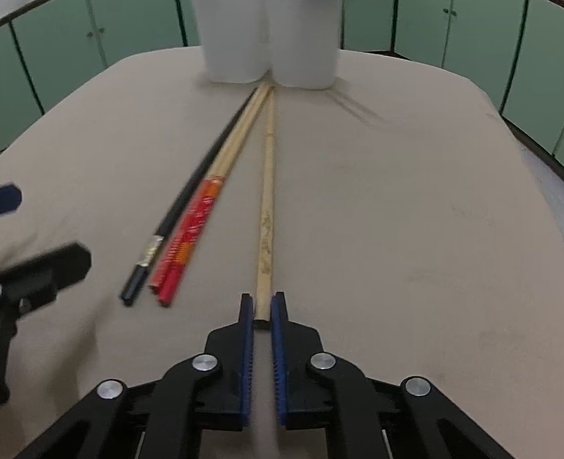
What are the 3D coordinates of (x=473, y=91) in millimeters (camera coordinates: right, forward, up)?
(243, 304, 169)

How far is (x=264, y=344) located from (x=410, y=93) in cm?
28.6

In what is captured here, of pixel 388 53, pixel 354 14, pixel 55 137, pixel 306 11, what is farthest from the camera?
pixel 388 53

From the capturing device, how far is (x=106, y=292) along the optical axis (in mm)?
137

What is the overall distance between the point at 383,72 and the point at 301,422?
36.8 centimetres

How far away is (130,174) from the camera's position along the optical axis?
0.202 m

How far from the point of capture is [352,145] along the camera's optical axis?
0.215 metres

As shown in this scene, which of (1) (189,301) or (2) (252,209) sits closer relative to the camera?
(1) (189,301)

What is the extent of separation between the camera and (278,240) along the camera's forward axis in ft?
0.519

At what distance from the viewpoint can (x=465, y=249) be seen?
14.9 cm

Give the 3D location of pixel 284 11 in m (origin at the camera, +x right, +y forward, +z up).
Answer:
(0.006, 0.226, 0.193)

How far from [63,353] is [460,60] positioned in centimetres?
190.4

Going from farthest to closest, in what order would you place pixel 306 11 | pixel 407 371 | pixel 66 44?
pixel 66 44, pixel 306 11, pixel 407 371

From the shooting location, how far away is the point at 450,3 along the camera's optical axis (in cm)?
115.5

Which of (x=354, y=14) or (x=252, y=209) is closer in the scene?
(x=252, y=209)

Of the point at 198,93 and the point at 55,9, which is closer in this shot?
the point at 198,93

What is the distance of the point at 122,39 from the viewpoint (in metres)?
1.166

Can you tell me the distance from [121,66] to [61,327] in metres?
0.446

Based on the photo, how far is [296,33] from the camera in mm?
241

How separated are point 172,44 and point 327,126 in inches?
58.76

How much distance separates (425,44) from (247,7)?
1818mm

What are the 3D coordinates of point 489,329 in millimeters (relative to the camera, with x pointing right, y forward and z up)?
(100, 118, -48)

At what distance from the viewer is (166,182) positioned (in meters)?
0.193
